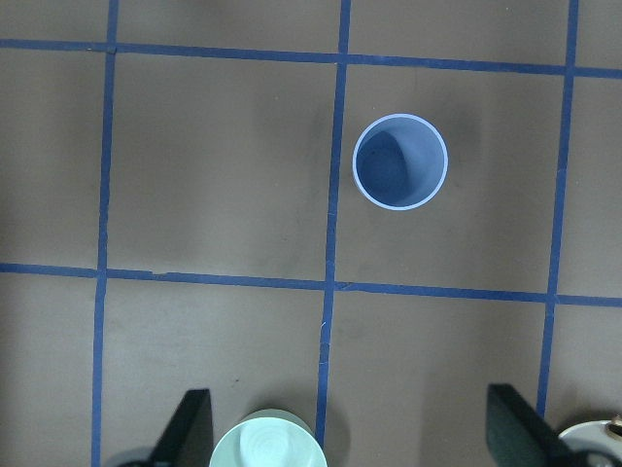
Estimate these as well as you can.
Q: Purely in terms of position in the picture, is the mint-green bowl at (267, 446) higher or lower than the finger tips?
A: Lower.
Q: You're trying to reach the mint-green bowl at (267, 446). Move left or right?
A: Left.
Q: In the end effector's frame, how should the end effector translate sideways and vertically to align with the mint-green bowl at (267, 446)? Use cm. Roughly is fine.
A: Left by 6 cm, down by 21 cm.
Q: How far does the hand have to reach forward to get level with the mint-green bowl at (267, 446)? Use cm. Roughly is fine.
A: 31 cm.
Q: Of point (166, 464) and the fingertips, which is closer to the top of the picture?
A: The fingertips.
